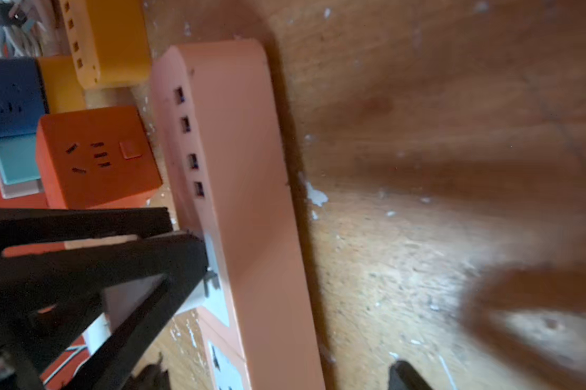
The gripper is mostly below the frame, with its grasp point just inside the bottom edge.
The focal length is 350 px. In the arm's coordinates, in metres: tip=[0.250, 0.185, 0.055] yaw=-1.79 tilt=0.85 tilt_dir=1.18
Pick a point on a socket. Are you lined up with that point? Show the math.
Socket: pixel (240, 210)
Where the gripper would land, going straight down: (374, 308)
Offset right in the picture ~ -0.042 m
Offset up in the picture ~ 0.028 m
Picture right, in the arm's axes = (cos(yaw), sin(yaw)) = (cos(-1.79), sin(-1.79)) = (-0.217, -0.976)
Picture up, in the arm's axes = (-sin(yaw), cos(yaw)) = (0.976, -0.217)
Move = offset right * picture right + offset up * picture up = -0.042 * (-0.217, -0.976) + 0.028 * (0.976, -0.217) = (0.036, 0.035) m
Goal = tip + move = (0.250, 0.185) + (0.036, 0.035) = (0.286, 0.220) m
Distance to move = sqrt(0.036**2 + 0.035**2) = 0.050 m
Lined up (within 0.02 m)? 0.050 >= 0.02, so no
